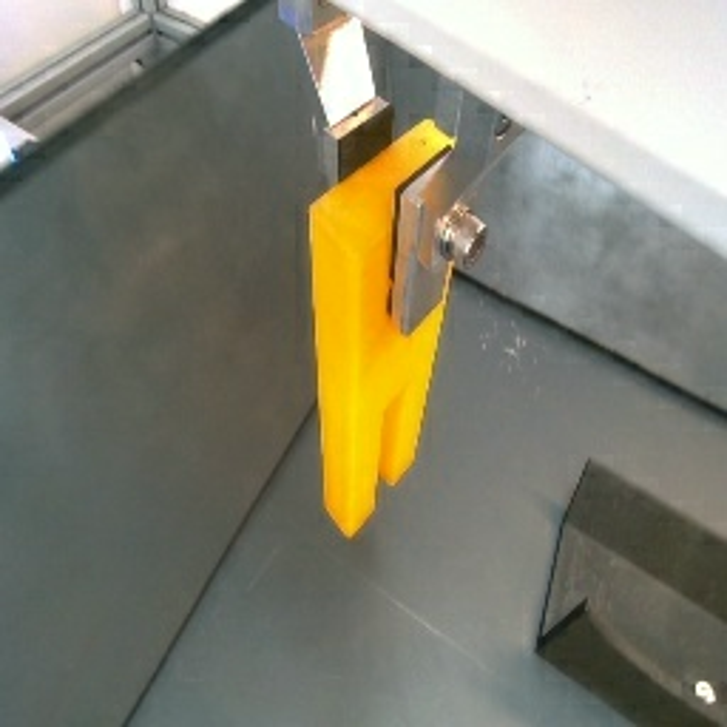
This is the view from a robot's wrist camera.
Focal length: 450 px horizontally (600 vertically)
the surface at 163,594 z-depth:
11.1 in.
range the surface at 163,594 to the surface at 350,694:
5.1 in.
distance from camera to the surface at 134,691:
10.5 in.
the surface at 350,694 z-depth:
11.1 in.
the surface at 151,498 z-depth:
11.1 in.
the surface at 291,393 camera depth:
14.1 in.
